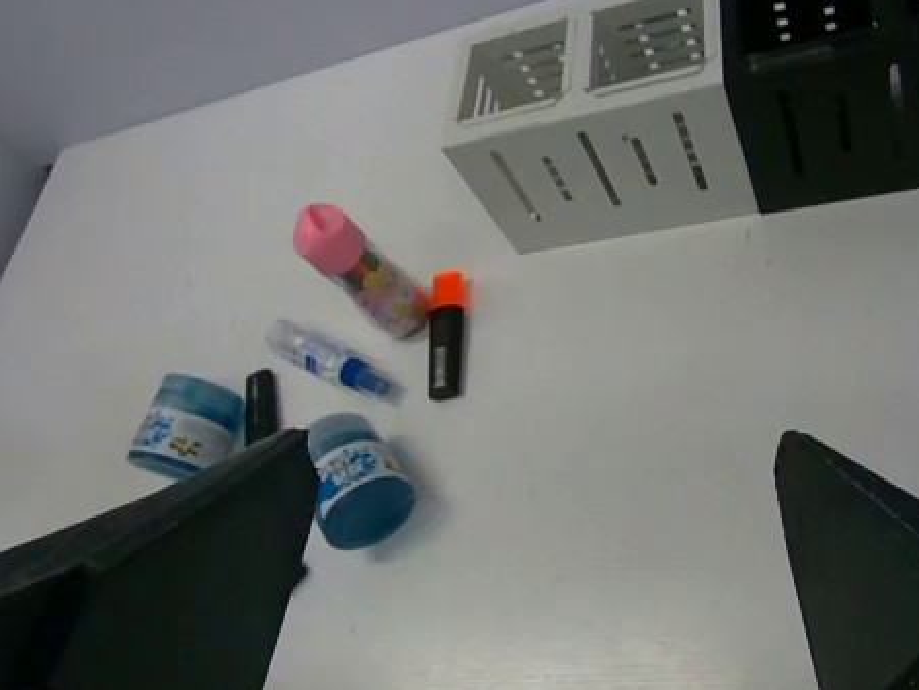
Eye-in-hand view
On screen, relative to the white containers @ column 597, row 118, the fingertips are lower.
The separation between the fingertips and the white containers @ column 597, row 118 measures 38.3 cm.
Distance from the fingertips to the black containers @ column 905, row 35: 38.5 cm.
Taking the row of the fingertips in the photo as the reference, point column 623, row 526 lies below it.
